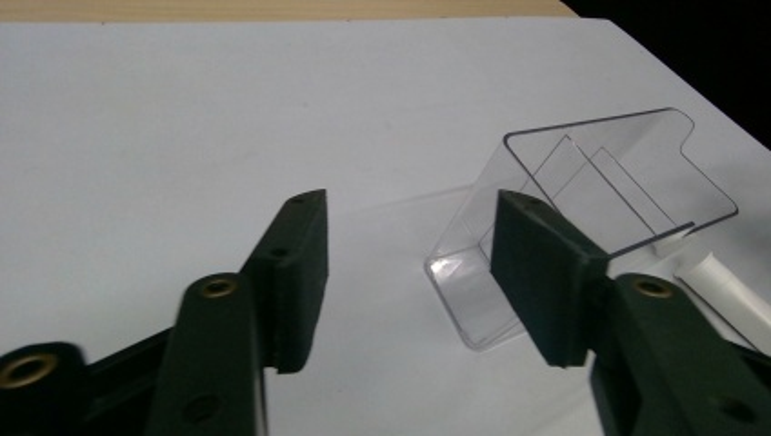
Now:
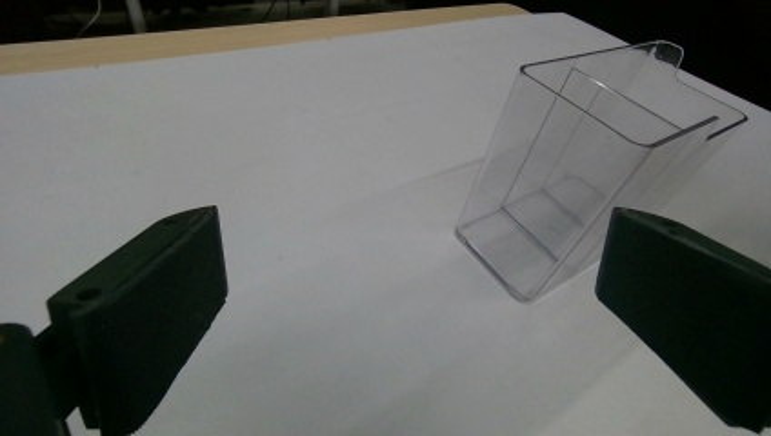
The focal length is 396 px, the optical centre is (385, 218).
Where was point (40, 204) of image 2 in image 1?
[25, 176]
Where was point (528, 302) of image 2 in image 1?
[477, 350]
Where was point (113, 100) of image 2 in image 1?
[114, 67]
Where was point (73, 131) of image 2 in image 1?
[69, 98]
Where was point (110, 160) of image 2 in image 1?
[100, 136]
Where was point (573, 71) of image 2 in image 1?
[565, 140]
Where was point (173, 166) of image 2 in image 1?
[162, 151]
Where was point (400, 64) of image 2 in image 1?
[417, 62]
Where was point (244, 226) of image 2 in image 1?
[219, 227]
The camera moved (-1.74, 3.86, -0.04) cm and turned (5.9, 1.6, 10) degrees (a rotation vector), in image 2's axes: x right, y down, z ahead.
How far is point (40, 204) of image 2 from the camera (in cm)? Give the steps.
Same point in image 1: (25, 176)
Lens distortion: small
Corrected for the turn = (25, 176) rotated by (-5.9, -1.6, -10) degrees = (5, 282)
Shift in y = 282 - 204 = 78 px
Pixels from centre = 282 - 218 = 64 px
Depth = (focal length * move down - pixels from centre * move ahead) / shift = (396 * 3.86 - 64 * (-0.04)) / 78 = (1528.56 - (-2.56)) / 78 = 1531.12 / 78 = 19.6 cm
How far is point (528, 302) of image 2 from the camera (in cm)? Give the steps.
Same point in image 1: (477, 350)
Lens distortion: small
Corrected for the turn = (477, 350) rotated by (-5.9, -1.6, -10) degrees = (495, 378)
Shift in y = 378 - 302 = 76 px
Pixels from centre = 378 - 218 = 160 px
Depth = (focal length * move down - pixels from centre * move ahead) / shift = (396 * 3.86 - 160 * (-0.04)) / 76 = (1528.56 - (-6.4)) / 76 = 1534.96 / 76 = 20.2 cm
